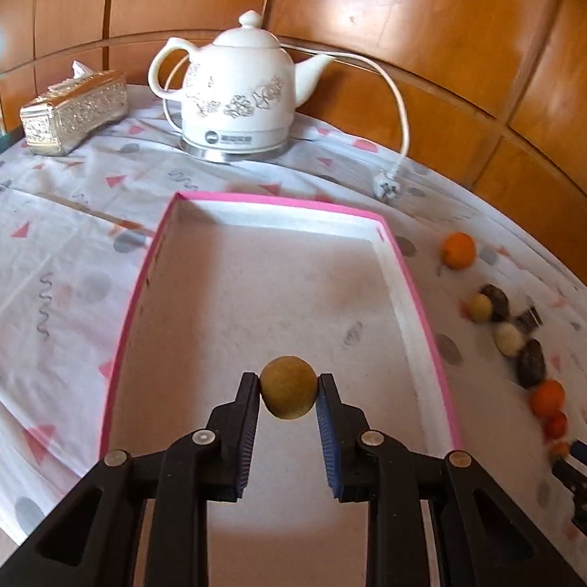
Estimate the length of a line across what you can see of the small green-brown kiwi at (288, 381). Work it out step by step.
Physical size ≈ 2.5 cm
Endpoints: (286, 356), (292, 419)
Apparent size = √((292 − 286)² + (419 − 356)²) = 63 px
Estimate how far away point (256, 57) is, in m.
0.237
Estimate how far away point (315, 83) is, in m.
0.289
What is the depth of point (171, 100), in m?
0.343
